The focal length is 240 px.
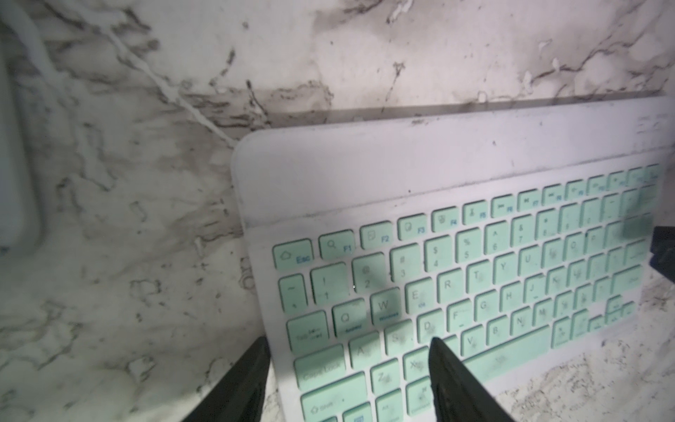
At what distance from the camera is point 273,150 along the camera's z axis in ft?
0.255

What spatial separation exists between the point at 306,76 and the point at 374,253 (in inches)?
2.50

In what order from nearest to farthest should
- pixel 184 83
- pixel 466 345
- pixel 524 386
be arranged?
pixel 184 83, pixel 466 345, pixel 524 386

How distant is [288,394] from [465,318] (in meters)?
0.083

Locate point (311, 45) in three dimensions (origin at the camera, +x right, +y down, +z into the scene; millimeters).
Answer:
(-10, -51, 76)

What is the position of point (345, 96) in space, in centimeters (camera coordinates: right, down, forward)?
(0.1, -3.8, 8.3)

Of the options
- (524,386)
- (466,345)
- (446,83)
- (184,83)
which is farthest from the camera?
(524,386)

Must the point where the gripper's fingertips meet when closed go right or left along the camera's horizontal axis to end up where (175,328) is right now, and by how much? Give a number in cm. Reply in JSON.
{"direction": "left", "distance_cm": 5.8}

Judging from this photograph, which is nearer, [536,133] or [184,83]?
[184,83]

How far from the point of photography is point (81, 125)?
63mm

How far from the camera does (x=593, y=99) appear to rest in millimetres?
118

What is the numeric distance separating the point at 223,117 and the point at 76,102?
3.5cm

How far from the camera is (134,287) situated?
0.246 feet

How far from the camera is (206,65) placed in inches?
2.72

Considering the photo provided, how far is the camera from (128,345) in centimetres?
7.7

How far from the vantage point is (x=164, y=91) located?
6.8 centimetres

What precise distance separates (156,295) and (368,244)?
0.074m

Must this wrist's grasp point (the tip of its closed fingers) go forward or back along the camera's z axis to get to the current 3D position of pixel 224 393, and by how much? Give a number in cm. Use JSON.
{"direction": "back", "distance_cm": 2.6}

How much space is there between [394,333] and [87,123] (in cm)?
12.0

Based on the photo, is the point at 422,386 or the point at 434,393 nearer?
the point at 434,393

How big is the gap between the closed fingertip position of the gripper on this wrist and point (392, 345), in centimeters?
2.1

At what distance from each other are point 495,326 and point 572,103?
10.9cm

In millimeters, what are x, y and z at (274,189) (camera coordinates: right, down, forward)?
(-23, -8, 79)

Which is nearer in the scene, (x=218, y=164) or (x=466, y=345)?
(x=218, y=164)

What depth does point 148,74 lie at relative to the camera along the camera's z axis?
0.066m

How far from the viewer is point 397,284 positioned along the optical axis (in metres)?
0.096

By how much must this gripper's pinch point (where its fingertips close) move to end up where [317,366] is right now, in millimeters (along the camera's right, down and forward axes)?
(-10, 5, -5)
